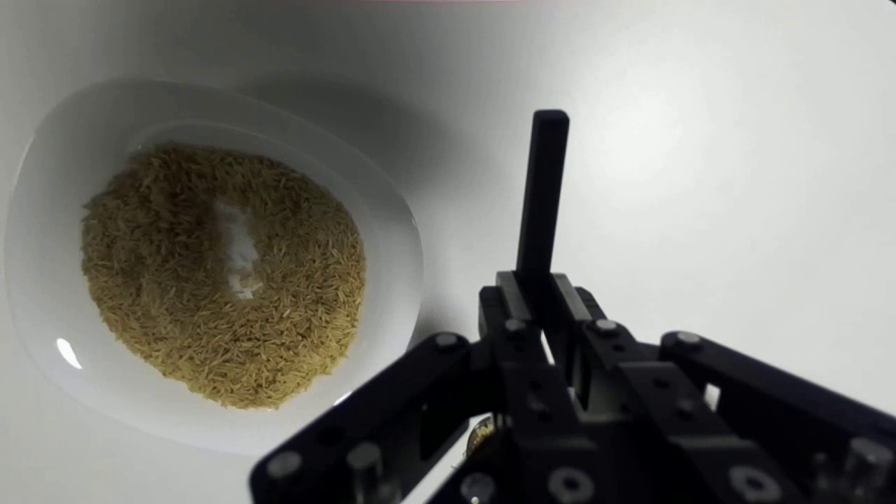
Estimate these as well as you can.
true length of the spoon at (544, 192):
5.4 cm
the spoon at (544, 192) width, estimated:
1.1 cm
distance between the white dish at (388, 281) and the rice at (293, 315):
6.3 cm
